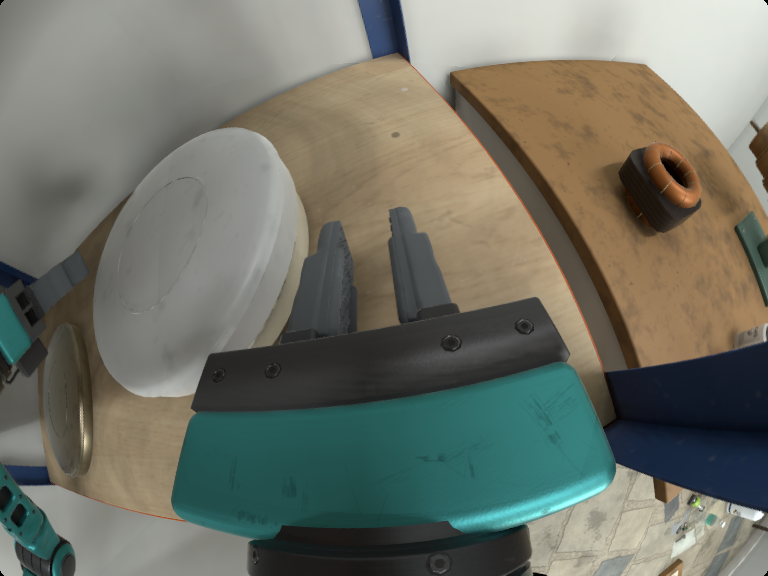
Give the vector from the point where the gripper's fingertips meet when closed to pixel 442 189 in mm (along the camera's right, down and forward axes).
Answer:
(51, -46, 52)

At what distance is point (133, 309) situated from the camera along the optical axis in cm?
15.1

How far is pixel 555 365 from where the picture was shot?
5.1cm

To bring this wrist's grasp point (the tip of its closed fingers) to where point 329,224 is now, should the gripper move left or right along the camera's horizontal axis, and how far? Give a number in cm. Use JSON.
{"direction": "left", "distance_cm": 2.0}

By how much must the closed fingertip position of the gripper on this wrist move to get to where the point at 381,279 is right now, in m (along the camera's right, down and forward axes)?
(0.006, 0.022, 0.038)

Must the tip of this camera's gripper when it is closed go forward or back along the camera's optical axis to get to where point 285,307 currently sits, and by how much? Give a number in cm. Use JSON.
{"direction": "forward", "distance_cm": 3.4}

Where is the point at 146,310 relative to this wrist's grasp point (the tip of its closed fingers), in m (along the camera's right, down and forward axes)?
(-0.152, 0.042, -0.004)

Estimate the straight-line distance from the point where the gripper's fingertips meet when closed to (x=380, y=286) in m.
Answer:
0.04

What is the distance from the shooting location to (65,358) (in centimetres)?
21.4

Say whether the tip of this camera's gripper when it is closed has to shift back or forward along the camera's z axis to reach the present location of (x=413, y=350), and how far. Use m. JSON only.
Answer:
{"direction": "back", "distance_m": 0.088}

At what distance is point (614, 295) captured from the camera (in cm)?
20.3

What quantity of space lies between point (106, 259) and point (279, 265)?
0.20 metres

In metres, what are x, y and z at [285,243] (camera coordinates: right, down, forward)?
(-0.059, -0.027, 0.163)

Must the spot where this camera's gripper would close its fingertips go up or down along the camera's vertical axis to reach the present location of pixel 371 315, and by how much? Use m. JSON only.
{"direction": "down", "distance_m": 0.045}

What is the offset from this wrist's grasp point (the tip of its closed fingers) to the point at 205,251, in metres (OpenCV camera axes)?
(-0.101, 0.005, -0.001)

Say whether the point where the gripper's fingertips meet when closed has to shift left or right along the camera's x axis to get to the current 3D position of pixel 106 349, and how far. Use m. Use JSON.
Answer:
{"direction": "left", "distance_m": 0.211}

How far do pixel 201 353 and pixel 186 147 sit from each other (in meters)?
0.20

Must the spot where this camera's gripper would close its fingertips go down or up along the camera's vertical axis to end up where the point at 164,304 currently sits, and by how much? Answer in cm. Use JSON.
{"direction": "down", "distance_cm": 3.8}

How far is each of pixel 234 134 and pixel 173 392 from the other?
0.637 feet

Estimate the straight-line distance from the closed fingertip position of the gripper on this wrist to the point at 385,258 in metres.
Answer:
0.04
